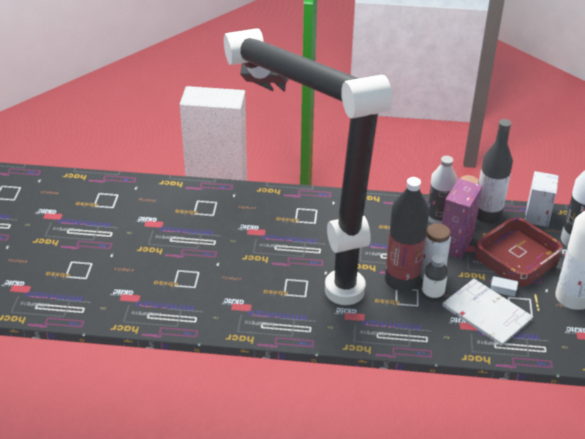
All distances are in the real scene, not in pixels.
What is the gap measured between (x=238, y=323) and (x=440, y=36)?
2381 millimetres

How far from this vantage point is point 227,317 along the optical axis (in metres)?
2.297

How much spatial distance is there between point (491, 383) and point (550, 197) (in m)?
1.075

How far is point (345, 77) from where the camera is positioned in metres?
1.965

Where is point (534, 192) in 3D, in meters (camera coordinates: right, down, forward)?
(0.626, -0.071, 2.494)

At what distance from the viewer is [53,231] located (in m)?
2.520

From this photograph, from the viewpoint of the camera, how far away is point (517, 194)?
4151mm

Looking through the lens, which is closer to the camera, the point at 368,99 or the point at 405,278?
the point at 368,99

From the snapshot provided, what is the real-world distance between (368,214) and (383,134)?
76.25 inches

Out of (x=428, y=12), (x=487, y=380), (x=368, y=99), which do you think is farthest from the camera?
(x=428, y=12)

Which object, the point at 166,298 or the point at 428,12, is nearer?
the point at 166,298

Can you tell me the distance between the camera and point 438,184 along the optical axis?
2472 mm

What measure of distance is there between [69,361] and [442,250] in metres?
1.653

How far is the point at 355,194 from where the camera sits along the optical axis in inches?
82.86

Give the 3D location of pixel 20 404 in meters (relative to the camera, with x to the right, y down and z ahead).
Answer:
(-0.923, 0.630, 3.271)

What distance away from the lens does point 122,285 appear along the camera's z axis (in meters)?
2.372

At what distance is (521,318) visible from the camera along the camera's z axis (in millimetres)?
2290
